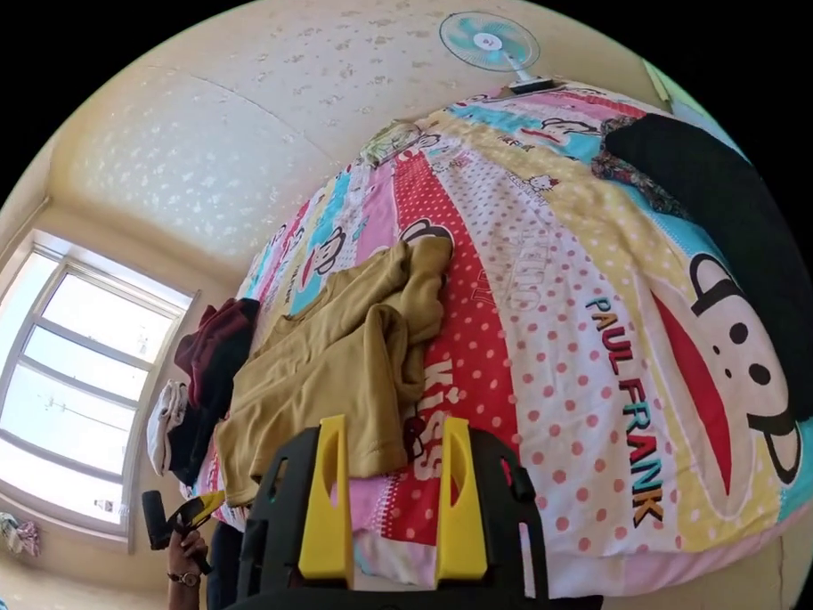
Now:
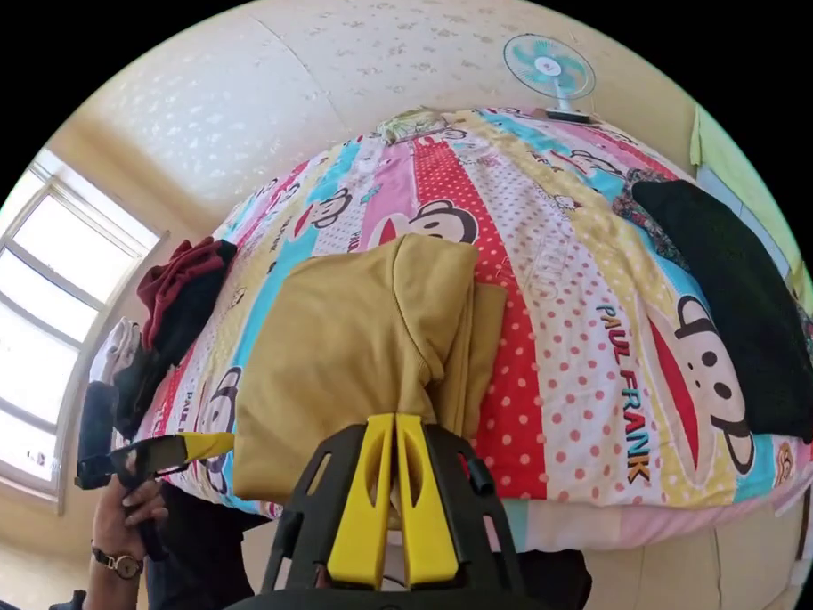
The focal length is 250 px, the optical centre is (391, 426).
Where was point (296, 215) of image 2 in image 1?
[302, 264]
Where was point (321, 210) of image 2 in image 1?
[321, 255]
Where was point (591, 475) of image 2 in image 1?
[578, 524]
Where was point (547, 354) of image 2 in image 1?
[527, 380]
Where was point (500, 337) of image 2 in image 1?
[473, 370]
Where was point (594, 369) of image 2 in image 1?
[585, 387]
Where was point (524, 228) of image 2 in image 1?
[499, 229]
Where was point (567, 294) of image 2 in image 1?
[551, 297]
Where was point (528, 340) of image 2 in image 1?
[504, 368]
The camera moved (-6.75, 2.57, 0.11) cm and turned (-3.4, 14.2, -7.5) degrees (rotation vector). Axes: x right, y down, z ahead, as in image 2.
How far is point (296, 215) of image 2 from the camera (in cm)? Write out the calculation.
In image 1: (302, 264)
Lens distortion: too large to triangulate
Estimated depth: about 47.2 cm
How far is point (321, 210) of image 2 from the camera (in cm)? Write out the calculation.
In image 1: (321, 255)
Lens distortion: too large to triangulate
Estimated depth: about 43.1 cm
